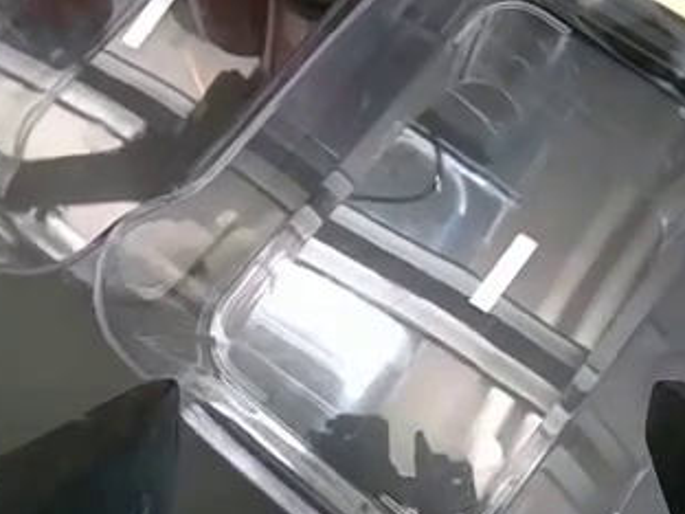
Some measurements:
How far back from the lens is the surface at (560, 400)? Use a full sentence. The distance from the camera to the surface at (560, 400) is 0.301 m.
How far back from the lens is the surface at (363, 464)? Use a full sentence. The distance from the camera to the surface at (363, 464) is 0.295 m.
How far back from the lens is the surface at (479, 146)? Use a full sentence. The distance from the camera to the surface at (479, 146) is 0.333 m.
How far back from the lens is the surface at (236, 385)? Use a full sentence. The distance from the camera to the surface at (236, 385) is 0.304 m.
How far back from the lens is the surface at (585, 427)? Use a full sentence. The distance from the camera to the surface at (585, 427) is 0.299 m.
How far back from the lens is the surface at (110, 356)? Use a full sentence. The distance from the camera to the surface at (110, 356) is 0.311 m.
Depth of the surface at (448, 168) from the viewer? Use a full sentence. As far as I can tell, the surface at (448, 168) is 0.330 m from the camera.
